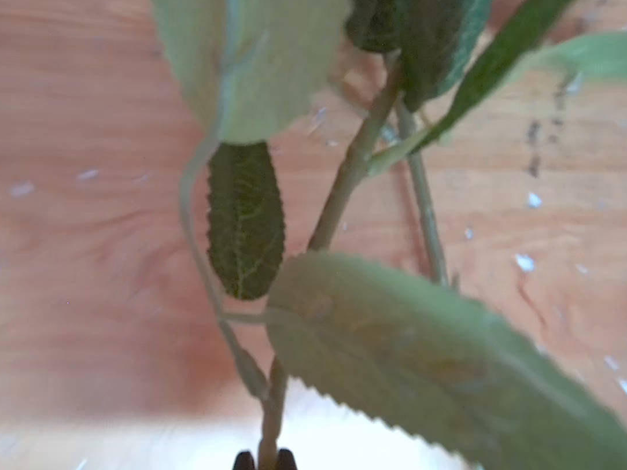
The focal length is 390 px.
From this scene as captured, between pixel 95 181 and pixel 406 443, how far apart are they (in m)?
0.122

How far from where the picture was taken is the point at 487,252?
5.13 inches

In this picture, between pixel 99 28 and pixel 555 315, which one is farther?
pixel 555 315

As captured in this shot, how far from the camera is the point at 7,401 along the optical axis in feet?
0.336

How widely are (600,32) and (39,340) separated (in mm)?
190

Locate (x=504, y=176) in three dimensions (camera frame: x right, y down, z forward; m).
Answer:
(0.057, -0.016, 0.130)

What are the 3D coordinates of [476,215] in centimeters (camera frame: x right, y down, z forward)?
(4.9, -0.5, 12.9)

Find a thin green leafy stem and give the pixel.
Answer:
[352, 155]

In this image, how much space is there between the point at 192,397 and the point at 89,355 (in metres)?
0.033

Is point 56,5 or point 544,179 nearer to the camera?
point 56,5

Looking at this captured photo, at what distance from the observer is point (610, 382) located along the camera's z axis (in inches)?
5.57

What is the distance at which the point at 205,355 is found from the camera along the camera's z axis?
11.4 centimetres

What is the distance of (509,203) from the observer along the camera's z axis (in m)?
0.131

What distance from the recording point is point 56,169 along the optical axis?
4.05 inches

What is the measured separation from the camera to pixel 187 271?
111 millimetres

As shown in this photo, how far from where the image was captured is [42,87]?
3.99 inches

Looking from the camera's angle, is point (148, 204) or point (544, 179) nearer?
point (148, 204)
